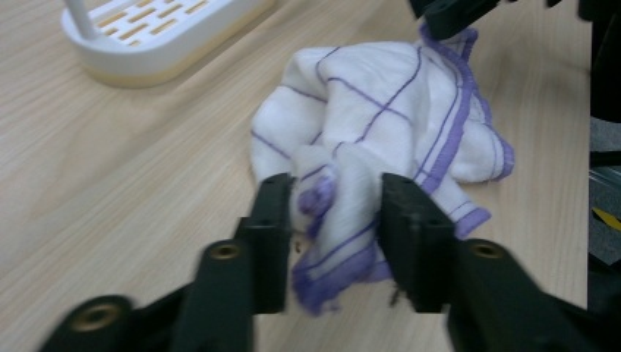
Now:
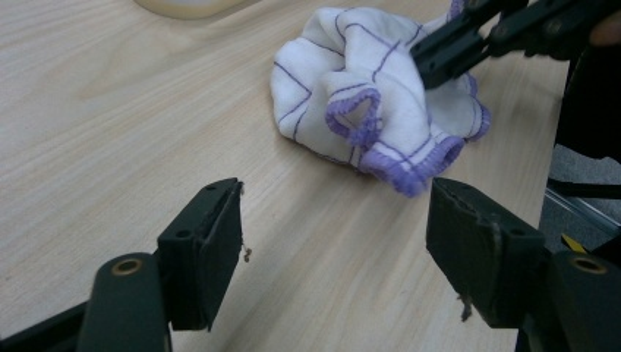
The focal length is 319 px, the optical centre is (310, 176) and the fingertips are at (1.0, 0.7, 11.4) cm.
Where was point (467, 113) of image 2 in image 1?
[486, 151]
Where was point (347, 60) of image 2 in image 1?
[324, 131]
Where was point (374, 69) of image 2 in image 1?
[352, 141]
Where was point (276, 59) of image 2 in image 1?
[253, 127]
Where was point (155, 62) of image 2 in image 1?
[117, 151]
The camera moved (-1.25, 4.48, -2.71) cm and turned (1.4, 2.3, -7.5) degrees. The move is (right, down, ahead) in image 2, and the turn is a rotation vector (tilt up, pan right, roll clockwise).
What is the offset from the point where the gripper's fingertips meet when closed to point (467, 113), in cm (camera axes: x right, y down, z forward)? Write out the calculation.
In image 1: (486, 151)
Lens distortion: small
With the camera's turn undone = (486, 151) rotated by (-1.4, -2.3, 7.5) degrees = (471, 181)
Parallax in y = 181 − 113 = 68 px
Pixels from centre = 181 − 176 = 5 px
Depth = (focal length × move down − pixels from centre × move ahead) / parallax = (319 × 4.48 − 5 × (-2.71)) / 68 = (1429.12 − (-13.55)) / 68 = 1442.67 / 68 = 21.2 cm
Right of the camera = (x − centre x) × depth / focal length = (467 − 310) × 21.2 / 319 = 10.4 cm
Down from the camera = (y − centre y) × depth / focal length = (113 − 176) × 21.2 / 319 = -4.2 cm
From the fingertips = (right, down, depth) − fingertips = (10.4, -4.2, 21.2) − (1.0, 0.7, 11.4) = (9.4, -4.9, 9.8) cm
Between the fingers? no
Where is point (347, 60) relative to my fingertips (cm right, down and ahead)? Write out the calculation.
In image 1: (324, 131)
Lens distortion: small
With the camera's turn undone = (324, 131) rotated by (-1.4, -2.3, 7.5) degrees = (316, 140)
Parallax in y = 140 − 60 = 80 px
Pixels from centre = 140 − 176 = -36 px
Depth = (focal length × move down − pixels from centre × move ahead) / parallax = (319 × 4.48 − (-36) × (-2.71)) / 80 = (1429.12 − 97.56) / 80 = 1331.56 / 80 = 16.6 cm
Right of the camera = (x − centre x) × depth / focal length = (347 − 310) × 16.6 / 319 = 1.9 cm
Down from the camera = (y − centre y) × depth / focal length = (60 − 176) × 16.6 / 319 = -6.0 cm
From the fingertips = (right, down, depth) − fingertips = (1.9, -6.0, 16.6) − (1.0, 0.7, 11.4) = (0.9, -6.7, 5.2) cm
Between the fingers? no
